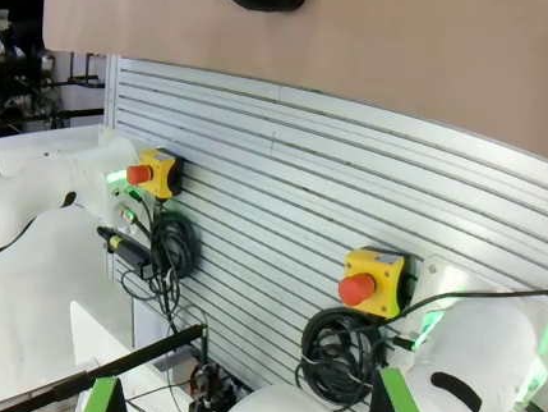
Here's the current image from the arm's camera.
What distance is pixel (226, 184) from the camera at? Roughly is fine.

About 0.83 m

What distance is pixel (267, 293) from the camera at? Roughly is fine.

About 0.82 m

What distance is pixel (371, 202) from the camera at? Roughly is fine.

About 0.65 m

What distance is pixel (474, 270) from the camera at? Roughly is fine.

About 0.56 m

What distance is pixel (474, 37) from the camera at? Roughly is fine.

About 0.38 m

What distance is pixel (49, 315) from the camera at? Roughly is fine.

About 1.94 m

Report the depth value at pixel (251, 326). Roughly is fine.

About 0.87 m

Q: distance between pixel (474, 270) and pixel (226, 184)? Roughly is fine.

About 0.46 m

